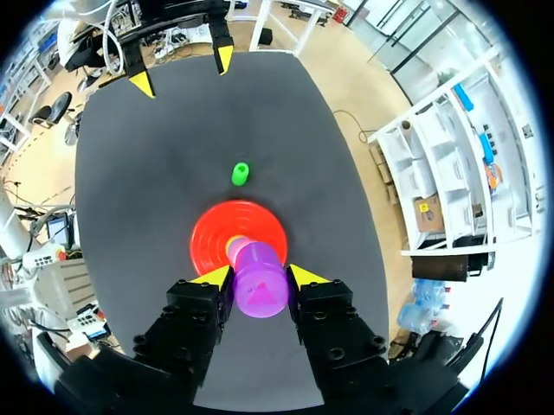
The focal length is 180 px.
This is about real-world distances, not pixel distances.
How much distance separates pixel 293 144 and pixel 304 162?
47mm

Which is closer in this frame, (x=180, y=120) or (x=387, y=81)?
(x=180, y=120)

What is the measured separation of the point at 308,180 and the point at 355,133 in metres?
1.325

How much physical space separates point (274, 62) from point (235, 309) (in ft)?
2.082

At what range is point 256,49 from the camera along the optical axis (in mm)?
1346

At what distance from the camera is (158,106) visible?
12.88 inches

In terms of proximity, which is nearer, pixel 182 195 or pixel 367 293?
pixel 182 195

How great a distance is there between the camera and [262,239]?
12.18 inches

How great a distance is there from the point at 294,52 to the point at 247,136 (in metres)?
1.783

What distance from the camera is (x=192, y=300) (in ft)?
0.226

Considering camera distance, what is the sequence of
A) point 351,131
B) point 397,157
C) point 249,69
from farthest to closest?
point 351,131, point 397,157, point 249,69

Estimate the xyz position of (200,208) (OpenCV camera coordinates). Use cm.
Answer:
(-11.9, 1.2, 31.6)

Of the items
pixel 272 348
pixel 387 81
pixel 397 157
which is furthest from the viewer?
pixel 387 81

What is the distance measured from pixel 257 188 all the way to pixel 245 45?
6.165 feet

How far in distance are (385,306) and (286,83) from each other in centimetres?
68.1

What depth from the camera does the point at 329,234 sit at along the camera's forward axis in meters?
0.366

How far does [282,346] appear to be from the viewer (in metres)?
0.299

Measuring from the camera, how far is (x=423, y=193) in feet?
3.234

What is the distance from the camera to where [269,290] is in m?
0.078

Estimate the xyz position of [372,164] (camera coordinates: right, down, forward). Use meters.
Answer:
(0.907, -0.318, 1.353)

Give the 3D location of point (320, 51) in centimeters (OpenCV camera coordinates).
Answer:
(65.2, -180.7, 156.5)

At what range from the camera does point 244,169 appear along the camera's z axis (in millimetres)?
297
